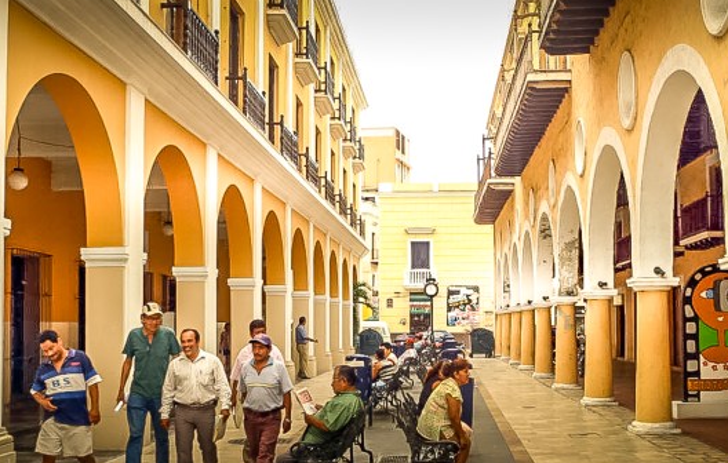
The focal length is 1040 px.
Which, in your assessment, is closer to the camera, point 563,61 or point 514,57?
point 563,61

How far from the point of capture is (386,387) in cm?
1696

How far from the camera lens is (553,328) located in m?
34.6

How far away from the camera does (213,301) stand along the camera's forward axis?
16133 mm

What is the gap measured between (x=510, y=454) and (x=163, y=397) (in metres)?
4.87

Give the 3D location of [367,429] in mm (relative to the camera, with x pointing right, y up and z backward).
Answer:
(54, -3057, -16108)

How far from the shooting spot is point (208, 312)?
15.8 m

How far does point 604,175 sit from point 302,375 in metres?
12.8

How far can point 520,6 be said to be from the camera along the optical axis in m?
27.6

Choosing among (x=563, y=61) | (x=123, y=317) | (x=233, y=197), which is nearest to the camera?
(x=123, y=317)

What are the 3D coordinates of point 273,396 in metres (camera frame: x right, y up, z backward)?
(-0.89, -1.62, -10.23)

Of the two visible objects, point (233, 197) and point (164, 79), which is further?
point (233, 197)

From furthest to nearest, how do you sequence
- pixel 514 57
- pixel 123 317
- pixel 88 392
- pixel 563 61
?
pixel 514 57 → pixel 563 61 → pixel 123 317 → pixel 88 392

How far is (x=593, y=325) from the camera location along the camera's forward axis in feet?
58.8

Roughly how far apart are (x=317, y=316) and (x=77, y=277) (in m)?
11.5

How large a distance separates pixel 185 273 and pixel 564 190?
28.2ft

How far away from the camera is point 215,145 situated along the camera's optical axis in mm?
16470

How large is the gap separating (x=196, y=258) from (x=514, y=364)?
20.3 m

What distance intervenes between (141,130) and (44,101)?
6.71 ft

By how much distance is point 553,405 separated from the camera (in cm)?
1912

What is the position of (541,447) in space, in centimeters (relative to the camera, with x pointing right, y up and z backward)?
(229, -279, -1346)

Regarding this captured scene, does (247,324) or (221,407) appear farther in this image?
(247,324)

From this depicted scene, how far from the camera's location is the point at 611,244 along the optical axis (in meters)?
17.8
